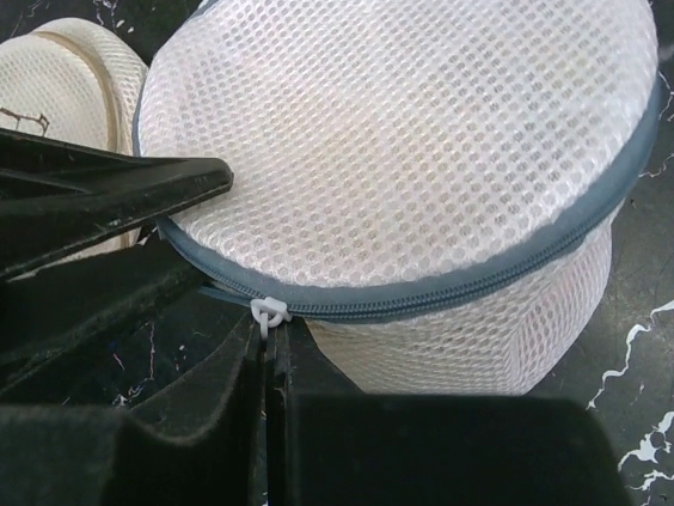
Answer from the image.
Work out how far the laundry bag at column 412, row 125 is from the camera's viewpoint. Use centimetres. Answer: 14.0 cm
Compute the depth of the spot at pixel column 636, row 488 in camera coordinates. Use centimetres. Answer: 3.2 cm
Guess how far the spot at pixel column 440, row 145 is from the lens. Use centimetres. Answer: 13.4 cm
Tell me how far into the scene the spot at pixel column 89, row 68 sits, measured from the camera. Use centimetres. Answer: 32.1 cm
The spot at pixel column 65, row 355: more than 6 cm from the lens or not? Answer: yes
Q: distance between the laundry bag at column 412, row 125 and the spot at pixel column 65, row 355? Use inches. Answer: 4.1 in
